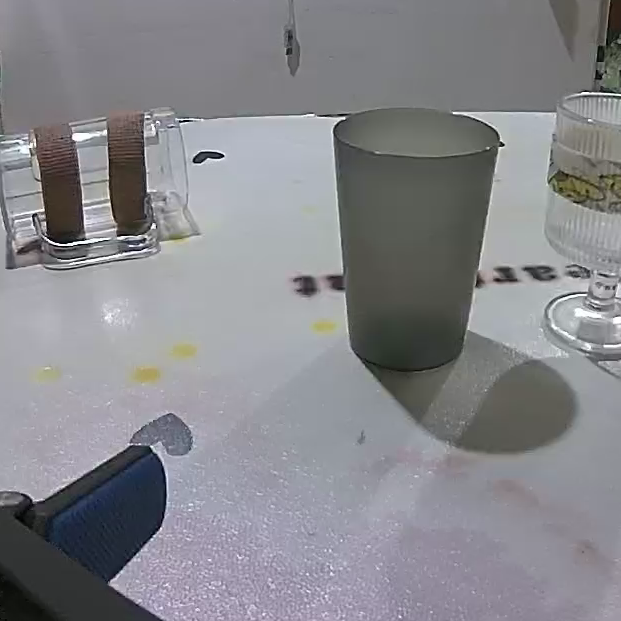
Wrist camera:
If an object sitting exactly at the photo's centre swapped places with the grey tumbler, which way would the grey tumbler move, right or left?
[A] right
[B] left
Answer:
[B]
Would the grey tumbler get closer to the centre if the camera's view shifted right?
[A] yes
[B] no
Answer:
[A]
